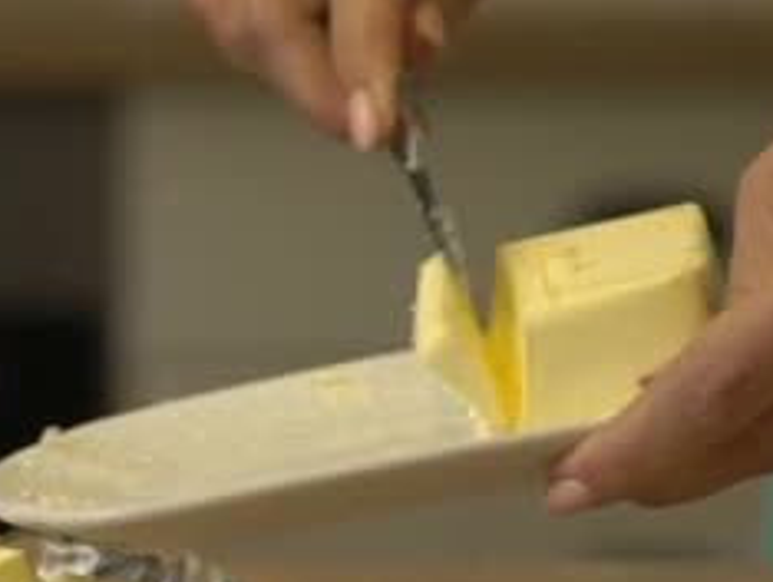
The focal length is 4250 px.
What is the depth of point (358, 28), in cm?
108.6
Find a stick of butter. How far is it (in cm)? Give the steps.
Location: (573, 319)
Endpoints: (437, 372), (715, 259)
Size in pixels = sqrt((715 - 437)^2 + (372 - 259)^2) = 300 px
Actual size ≈ 7.0 cm
Depth = focal length * actual size / size in pixels = 4250 * 7.0 / 300 = 99.2 cm
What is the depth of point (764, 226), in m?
0.973
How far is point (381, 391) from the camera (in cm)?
105.4
